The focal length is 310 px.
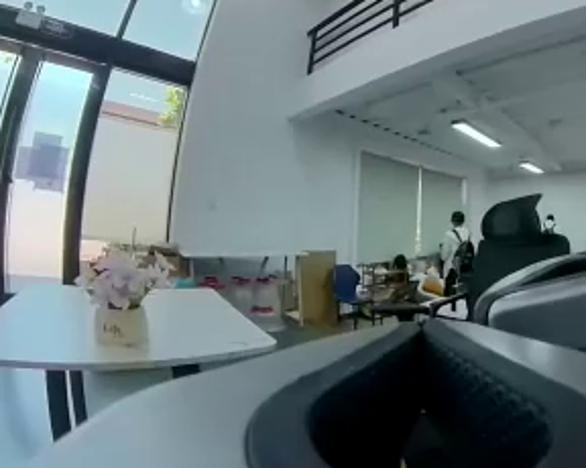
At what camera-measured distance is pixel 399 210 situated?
4.877m

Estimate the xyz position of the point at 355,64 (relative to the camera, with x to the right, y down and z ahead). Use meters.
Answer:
(0.520, -1.673, 2.721)

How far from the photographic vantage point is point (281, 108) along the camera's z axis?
3.648m

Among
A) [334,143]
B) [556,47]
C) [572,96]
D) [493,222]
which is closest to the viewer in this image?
[493,222]

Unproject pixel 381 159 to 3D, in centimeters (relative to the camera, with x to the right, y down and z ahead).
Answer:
(134.5, -116.5, 460.8)

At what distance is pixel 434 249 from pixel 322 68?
12.640 ft

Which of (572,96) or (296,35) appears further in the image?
(296,35)

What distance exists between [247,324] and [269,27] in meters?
3.750

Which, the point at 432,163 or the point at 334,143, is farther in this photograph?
the point at 432,163

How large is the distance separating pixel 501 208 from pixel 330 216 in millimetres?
3167

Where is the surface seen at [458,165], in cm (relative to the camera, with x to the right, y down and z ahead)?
(320.1, -131.3, 531.1)

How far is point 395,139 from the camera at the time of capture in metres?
4.617

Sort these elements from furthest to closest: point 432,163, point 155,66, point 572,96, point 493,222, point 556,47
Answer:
point 432,163 > point 155,66 > point 572,96 > point 556,47 > point 493,222

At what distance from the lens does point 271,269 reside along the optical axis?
3583 mm

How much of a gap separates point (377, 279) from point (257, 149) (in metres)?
2.514

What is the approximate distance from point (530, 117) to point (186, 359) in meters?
4.303

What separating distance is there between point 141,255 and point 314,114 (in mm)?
2331

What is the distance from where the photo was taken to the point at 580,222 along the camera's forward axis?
12.595ft

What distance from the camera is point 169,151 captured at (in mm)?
3447

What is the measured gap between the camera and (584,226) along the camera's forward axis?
3779mm

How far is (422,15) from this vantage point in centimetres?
202.5

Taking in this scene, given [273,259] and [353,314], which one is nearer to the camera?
[273,259]

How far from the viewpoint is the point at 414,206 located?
5031 millimetres
